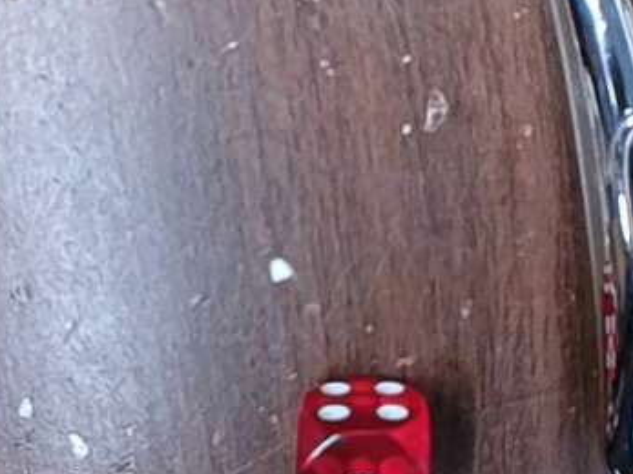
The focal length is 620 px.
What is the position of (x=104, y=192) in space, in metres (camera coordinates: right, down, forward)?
(-0.028, -0.006, 0.078)

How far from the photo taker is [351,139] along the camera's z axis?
0.076 meters

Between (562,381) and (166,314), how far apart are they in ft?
0.182

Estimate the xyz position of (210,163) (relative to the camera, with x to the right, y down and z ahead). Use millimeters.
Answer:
(-13, -9, 77)

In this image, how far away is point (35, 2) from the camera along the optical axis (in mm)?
74

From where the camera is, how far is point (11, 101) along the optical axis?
0.251 ft

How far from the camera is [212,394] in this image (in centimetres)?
8.3

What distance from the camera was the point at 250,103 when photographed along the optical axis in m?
0.076

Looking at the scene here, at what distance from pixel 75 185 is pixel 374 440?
5.0cm

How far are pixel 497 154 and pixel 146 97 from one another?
4.5 cm

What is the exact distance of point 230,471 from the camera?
0.085 metres

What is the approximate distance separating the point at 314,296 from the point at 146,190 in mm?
26

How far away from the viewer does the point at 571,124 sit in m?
0.075

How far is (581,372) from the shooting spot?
0.263 feet

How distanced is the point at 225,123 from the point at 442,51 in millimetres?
28

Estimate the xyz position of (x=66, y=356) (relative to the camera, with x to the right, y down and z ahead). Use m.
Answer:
(-0.036, 0.017, 0.083)

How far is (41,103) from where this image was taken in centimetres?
7.6
